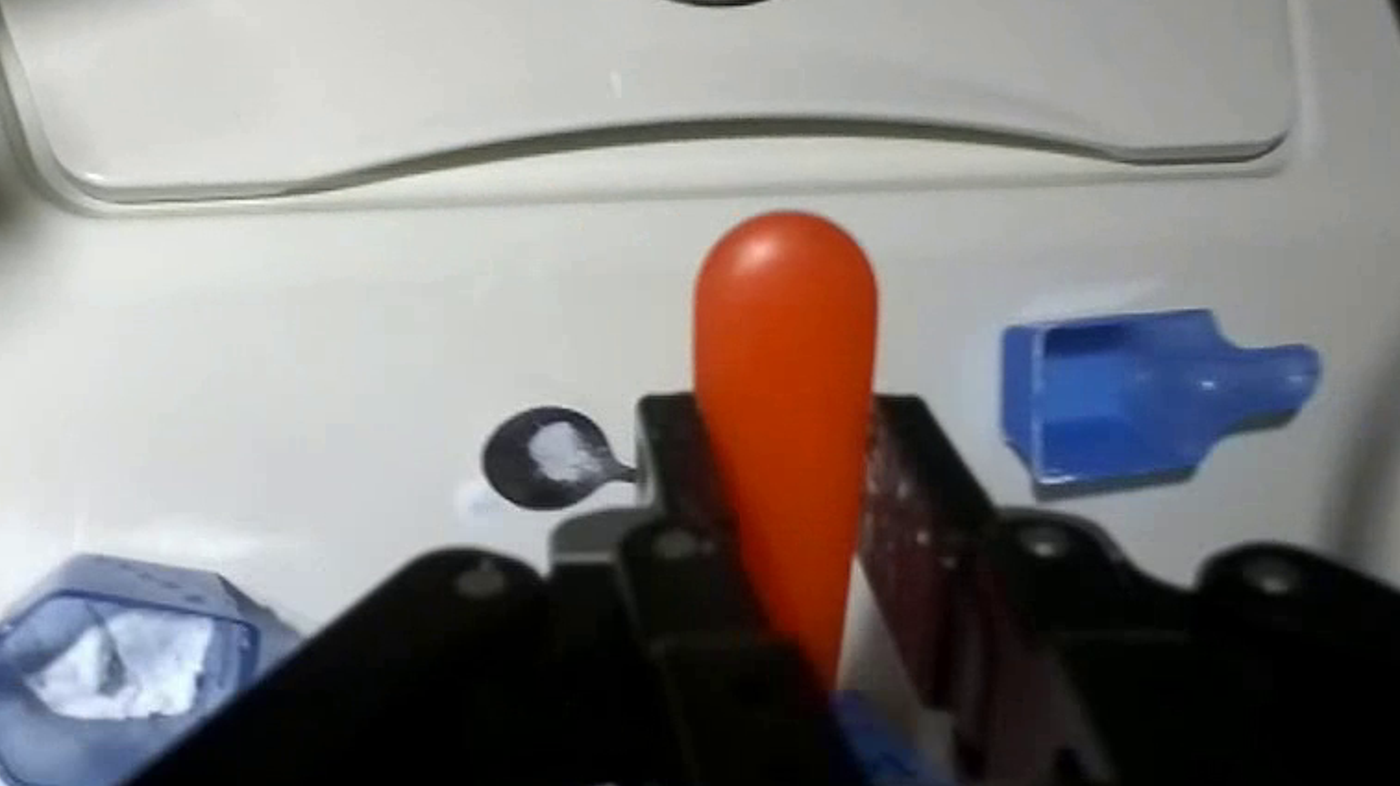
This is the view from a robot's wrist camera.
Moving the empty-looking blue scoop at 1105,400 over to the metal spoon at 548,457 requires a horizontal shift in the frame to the left.
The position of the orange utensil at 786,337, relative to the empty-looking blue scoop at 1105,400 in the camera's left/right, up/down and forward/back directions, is 20.2 cm to the left, 2.8 cm up and 40.0 cm back.
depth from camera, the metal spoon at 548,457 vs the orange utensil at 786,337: farther
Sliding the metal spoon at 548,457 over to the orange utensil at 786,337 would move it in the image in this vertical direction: up.
